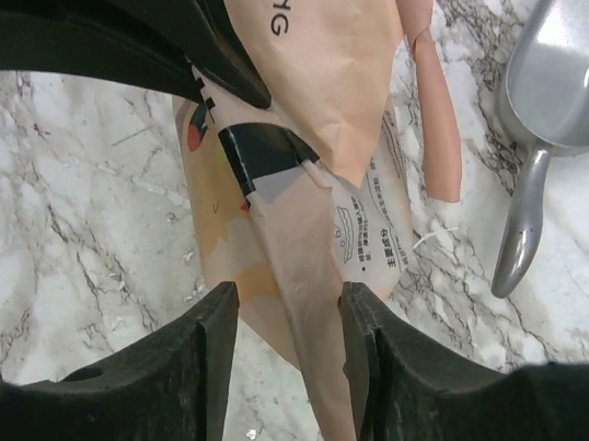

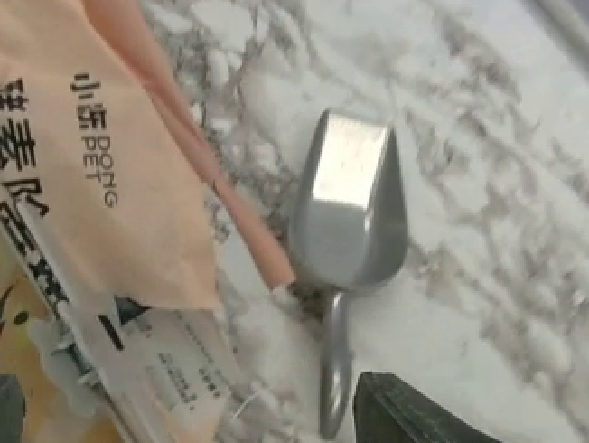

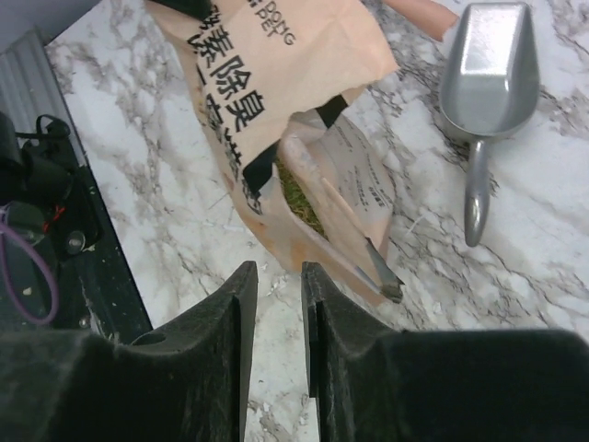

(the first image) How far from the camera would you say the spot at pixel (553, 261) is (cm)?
27.9 centimeters.
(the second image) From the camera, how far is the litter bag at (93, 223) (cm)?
31.7 centimeters.
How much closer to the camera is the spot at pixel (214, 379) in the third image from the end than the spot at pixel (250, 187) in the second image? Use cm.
41.3 centimeters.
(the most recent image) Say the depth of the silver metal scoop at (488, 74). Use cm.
35.4 centimeters.
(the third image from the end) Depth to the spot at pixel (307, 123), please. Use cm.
17.0 centimeters.
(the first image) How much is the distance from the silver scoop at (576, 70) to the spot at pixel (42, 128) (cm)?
37.9 centimeters.
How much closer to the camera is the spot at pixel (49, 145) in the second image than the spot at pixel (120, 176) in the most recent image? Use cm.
15.2 centimeters.
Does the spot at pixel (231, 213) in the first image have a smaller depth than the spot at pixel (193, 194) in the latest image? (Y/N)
Y.
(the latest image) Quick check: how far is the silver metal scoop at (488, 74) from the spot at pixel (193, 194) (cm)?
33.8 centimeters.
